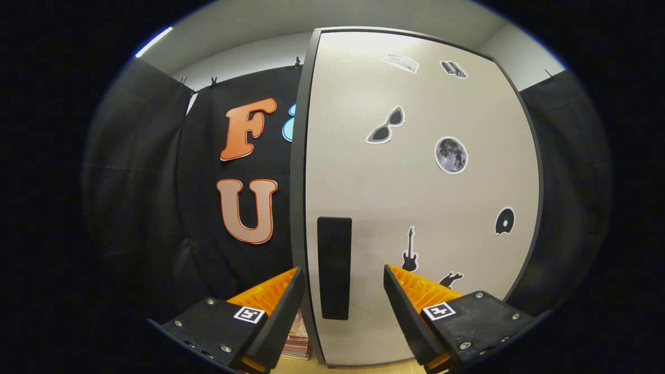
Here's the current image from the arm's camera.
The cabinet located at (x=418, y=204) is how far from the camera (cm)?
Approx. 16.8 centimetres
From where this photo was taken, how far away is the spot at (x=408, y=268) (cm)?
Approx. 16.6 centimetres
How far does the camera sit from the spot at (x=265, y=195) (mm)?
Approx. 651 millimetres
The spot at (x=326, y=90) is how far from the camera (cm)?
Approx. 18.3 centimetres
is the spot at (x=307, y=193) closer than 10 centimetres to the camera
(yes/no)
No
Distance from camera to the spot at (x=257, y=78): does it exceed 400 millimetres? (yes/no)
Yes
